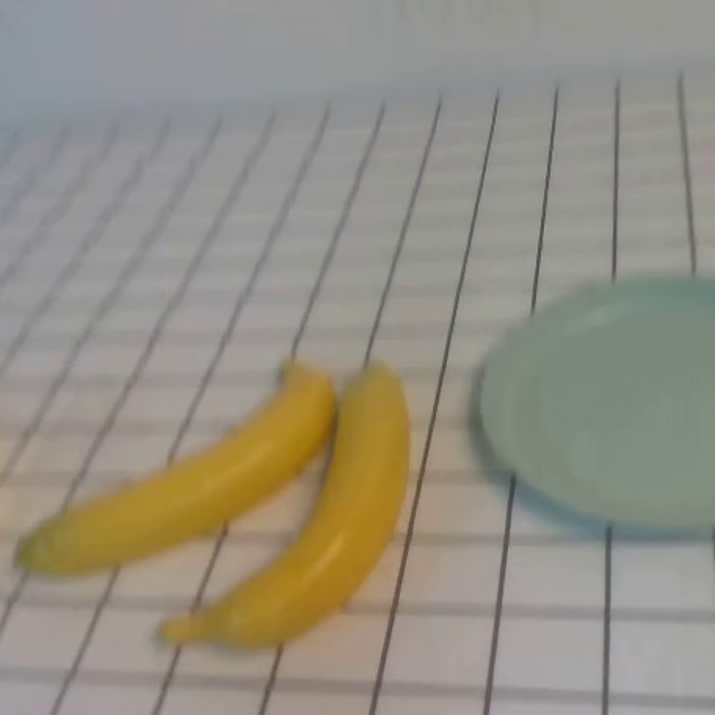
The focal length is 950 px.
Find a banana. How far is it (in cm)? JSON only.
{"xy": [195, 494], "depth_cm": 46.6}
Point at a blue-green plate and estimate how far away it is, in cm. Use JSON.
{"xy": [651, 400], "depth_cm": 49.5}
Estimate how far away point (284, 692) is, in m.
0.416
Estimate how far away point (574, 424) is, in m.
0.492
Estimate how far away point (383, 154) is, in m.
0.736
